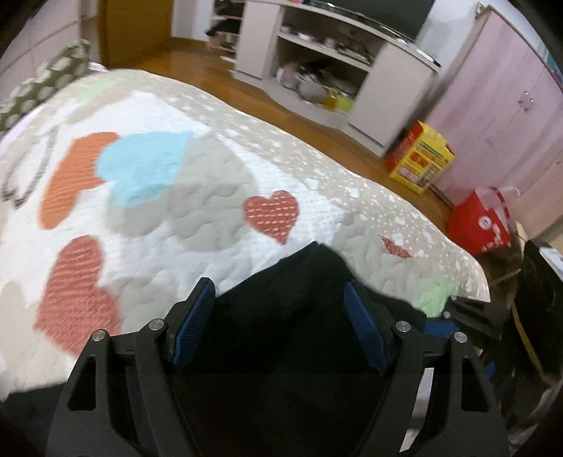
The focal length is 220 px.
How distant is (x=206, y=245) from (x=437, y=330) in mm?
189

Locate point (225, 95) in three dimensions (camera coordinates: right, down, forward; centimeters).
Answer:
(-34.4, -87.1, 118.5)

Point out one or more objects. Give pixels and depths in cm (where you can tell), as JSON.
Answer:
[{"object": "pants", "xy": [292, 316], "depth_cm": 11.7}, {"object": "yellow box", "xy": [421, 158], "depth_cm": 88.4}, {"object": "red bag", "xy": [482, 221]}]

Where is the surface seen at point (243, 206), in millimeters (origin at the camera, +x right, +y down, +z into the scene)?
(-26, -17, 160)

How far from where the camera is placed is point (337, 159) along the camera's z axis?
101.3 centimetres

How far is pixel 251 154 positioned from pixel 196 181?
0.058 metres

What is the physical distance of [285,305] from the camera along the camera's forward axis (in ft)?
0.393

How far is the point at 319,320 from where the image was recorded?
0.118 meters

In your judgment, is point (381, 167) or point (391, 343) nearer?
point (391, 343)

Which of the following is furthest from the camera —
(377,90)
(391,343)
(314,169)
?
(377,90)

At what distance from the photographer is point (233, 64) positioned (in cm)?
150.9

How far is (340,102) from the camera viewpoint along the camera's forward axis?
1.050 m

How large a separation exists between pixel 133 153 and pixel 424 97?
1304mm

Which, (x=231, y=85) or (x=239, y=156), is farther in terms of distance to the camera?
(x=231, y=85)

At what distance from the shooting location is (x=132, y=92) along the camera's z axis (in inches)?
7.87

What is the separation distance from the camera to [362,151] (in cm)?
110.5

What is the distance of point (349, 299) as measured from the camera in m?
0.103

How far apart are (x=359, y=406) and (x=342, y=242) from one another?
0.400 ft
